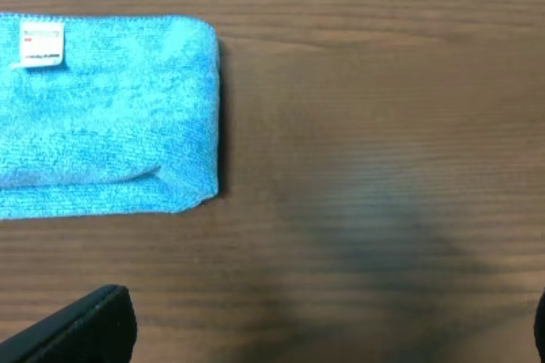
Would you need to subtract from the small white label at 42,34's x-coordinate to reach the centre's x? no
To tow the blue cloth at 82,138 closer to the centre of the photo, which side of it should the rope be tied to, right or left? right
